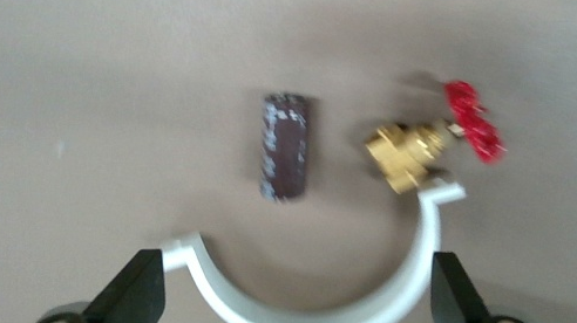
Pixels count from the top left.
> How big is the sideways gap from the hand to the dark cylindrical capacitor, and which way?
0.6 inches to the left
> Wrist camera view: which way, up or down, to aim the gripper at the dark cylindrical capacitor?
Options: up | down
up
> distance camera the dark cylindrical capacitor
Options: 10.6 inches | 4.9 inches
10.6 inches
